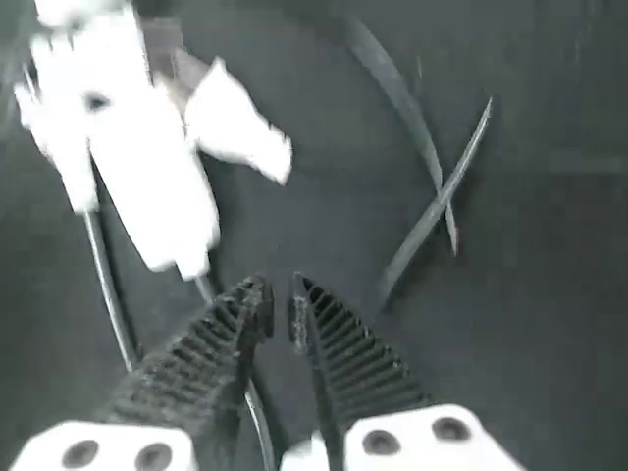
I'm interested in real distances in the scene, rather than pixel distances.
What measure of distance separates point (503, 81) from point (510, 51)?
0.037 feet

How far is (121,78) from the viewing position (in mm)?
168

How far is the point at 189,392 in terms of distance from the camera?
8.9cm

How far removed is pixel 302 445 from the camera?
0.181 metres

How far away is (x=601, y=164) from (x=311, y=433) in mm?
154

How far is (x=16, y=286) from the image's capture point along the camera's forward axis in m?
0.183

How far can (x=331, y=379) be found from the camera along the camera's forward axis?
9.2 cm

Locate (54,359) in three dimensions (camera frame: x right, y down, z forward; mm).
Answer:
(-104, 53, 184)

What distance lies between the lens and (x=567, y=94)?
16.8 centimetres

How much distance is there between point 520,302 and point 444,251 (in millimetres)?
35

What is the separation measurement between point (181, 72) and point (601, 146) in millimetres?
163

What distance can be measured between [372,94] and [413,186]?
3.9 cm

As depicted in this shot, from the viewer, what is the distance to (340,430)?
80 mm

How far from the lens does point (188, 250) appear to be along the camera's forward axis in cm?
16.1

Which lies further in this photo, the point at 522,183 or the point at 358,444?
the point at 522,183

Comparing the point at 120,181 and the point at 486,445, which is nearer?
the point at 486,445

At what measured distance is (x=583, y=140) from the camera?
16.9 centimetres

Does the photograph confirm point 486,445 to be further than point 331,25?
No

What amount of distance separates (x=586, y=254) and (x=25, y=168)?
0.732 ft

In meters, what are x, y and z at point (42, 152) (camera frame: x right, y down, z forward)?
(-0.106, -0.031, 0.179)

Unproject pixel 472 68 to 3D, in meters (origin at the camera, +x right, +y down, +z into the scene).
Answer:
(0.062, -0.061, 0.169)
